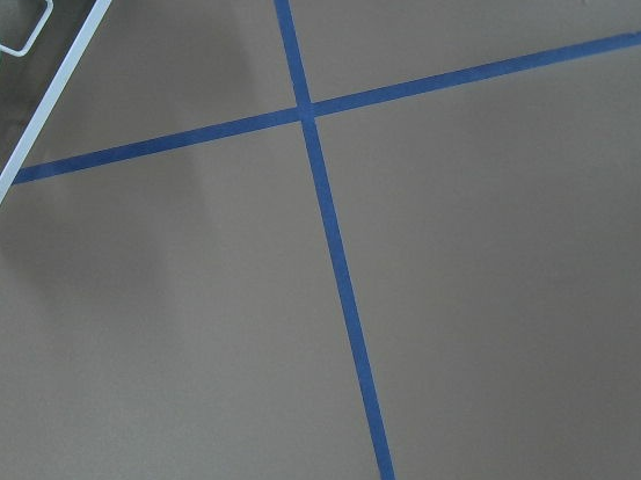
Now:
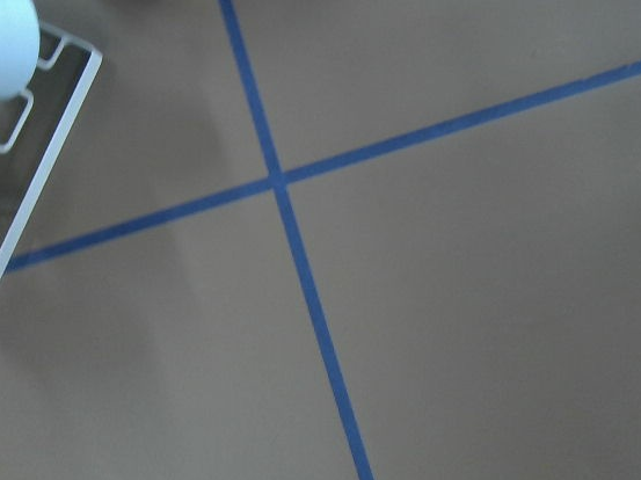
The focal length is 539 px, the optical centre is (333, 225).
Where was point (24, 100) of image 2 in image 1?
[44, 4]
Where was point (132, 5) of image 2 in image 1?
out of view
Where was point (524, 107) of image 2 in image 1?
[568, 56]
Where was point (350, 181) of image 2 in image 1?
[381, 119]
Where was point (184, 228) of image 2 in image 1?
[205, 154]
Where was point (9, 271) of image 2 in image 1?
[17, 183]
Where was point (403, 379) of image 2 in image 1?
[419, 326]
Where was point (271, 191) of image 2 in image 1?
[299, 123]
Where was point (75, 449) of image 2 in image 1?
[76, 371]
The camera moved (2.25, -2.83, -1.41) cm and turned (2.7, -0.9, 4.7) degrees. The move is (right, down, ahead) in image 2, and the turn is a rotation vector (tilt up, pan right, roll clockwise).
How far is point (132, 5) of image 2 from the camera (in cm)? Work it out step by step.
In image 1: out of view, so can't triangulate
Depth ≈ 41.5 cm
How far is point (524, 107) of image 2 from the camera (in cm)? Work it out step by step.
In image 1: (568, 56)
Lens distortion: small
Without the rotation = (568, 56) rotated by (-2.7, 0.9, -4.7) degrees = (561, 64)
Parallax in y = 64 - 107 = -43 px
Pixels from centre = 64 - 225 = -161 px
Depth = (focal length * move down - pixels from centre * move ahead) / parallax = (539 * (-2.83) - (-161) * (-1.41)) / (-43) = (-1525.37 - 227.01) / (-43) = -1752.38 / (-43) = 40.8 cm
